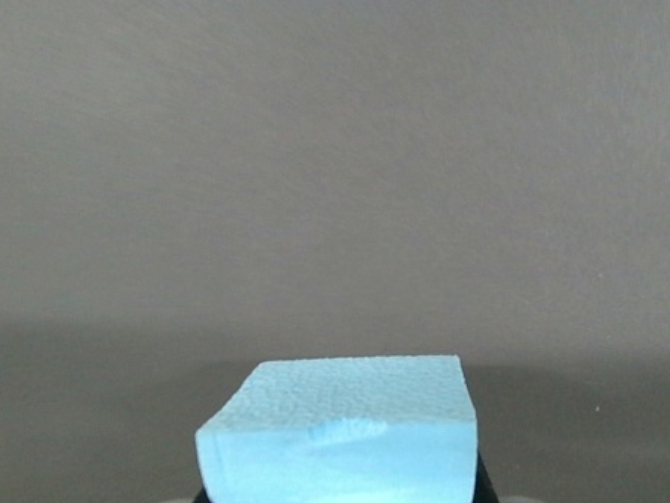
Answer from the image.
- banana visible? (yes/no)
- No.
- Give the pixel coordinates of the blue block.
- x=344, y=485
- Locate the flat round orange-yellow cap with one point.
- Can't see any flat round orange-yellow cap.
